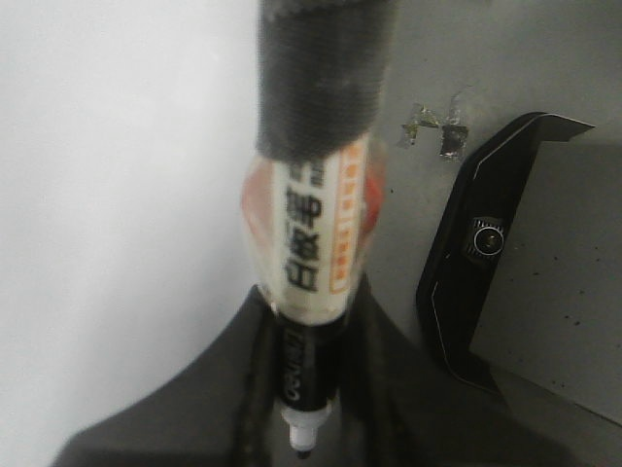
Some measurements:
depth of the small lens near (486, 236)
(Unit: meters) Return JSON. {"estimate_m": 0.830}
For this image, determine the depth of the grey table near (428, 58). (Unit: meters) Return JSON. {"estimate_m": 1.008}
Judge whether the point at (361, 377) lies more than 0.05m away from the camera. Return JSON. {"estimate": true}
Let me know the depth of the point at (431, 437). (Unit: meters) Return JSON. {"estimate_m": 0.062}
how far is it the small lens near (486, 236) to the grey table near (428, 58)
(Unit: meters) Return JSON. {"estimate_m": 0.410}
What's the depth of the point at (264, 51) in this frame (meters)? Return JSON. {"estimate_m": 0.071}
In this picture, how far from the camera is the point at (398, 223) (meters)? Return JSON. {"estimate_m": 1.009}
